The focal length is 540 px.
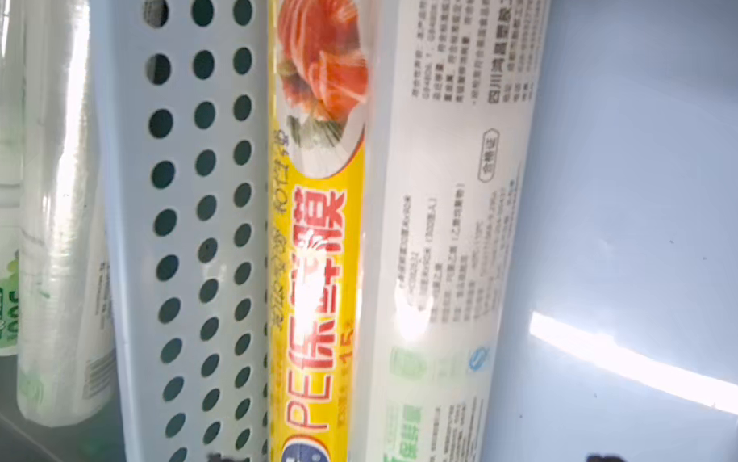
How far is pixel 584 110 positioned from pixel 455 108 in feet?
0.172

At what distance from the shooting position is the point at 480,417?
0.176 metres

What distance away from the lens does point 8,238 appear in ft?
0.961

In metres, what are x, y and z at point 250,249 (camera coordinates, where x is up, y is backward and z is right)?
(-0.005, -0.199, -0.042)

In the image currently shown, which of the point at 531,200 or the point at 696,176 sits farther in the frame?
the point at 531,200

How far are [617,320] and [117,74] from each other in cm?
16.0

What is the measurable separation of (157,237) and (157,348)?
36 millimetres

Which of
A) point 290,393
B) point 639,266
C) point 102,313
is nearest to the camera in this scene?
point 639,266

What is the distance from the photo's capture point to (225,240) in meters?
0.188

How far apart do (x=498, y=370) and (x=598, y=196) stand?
7.2 centimetres

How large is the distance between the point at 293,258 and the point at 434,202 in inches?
2.40

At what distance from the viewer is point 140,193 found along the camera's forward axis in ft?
0.512

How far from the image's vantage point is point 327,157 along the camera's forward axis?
0.540 feet

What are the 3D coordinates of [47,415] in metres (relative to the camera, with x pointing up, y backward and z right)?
(-0.092, -0.310, -0.173)

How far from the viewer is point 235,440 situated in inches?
8.98

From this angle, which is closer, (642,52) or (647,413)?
(642,52)

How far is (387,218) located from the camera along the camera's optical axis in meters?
0.147

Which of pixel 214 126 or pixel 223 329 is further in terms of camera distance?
pixel 223 329

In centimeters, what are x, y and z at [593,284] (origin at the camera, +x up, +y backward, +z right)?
(-1.6, -17.2, 7.2)

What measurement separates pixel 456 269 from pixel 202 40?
0.093 metres

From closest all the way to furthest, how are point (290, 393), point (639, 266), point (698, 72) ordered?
point (698, 72)
point (639, 266)
point (290, 393)

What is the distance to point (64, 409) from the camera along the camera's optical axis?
0.310m

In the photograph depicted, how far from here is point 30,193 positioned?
0.819 ft
